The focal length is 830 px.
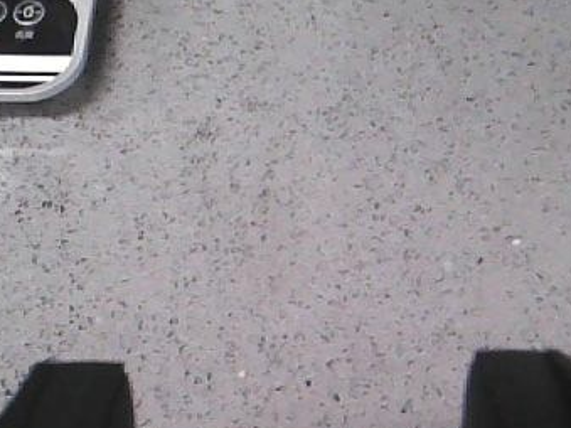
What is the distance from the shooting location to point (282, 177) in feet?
1.021

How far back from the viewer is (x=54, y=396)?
0.322 feet

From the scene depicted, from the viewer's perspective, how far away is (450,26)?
1.125ft

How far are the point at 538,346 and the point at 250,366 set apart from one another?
97 mm

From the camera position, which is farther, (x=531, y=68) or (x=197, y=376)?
(x=531, y=68)

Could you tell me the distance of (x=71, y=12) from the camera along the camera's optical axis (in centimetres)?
32.1

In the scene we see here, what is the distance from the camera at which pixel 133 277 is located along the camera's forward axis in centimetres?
29.4

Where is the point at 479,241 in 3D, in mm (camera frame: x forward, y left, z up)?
(298, -69, -10)

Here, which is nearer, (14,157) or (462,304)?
(462,304)

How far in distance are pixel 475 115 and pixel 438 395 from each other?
112 mm

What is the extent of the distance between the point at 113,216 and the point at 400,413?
0.123 m

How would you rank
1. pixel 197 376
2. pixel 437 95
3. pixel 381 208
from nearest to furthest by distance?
pixel 197 376
pixel 381 208
pixel 437 95

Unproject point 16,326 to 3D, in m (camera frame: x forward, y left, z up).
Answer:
(0.287, 0.093, -0.038)

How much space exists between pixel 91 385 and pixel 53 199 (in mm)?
219

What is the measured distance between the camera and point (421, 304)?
0.288 m

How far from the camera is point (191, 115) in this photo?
1.065 feet

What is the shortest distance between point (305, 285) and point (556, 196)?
0.099 metres

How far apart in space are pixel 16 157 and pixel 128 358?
94 mm

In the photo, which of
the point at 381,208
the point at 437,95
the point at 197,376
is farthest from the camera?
the point at 437,95

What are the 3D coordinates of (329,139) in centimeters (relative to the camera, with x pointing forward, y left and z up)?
(31.9, -1.7, 2.9)

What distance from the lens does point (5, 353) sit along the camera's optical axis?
0.926ft

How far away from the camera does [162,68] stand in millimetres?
335

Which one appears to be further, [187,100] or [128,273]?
[187,100]
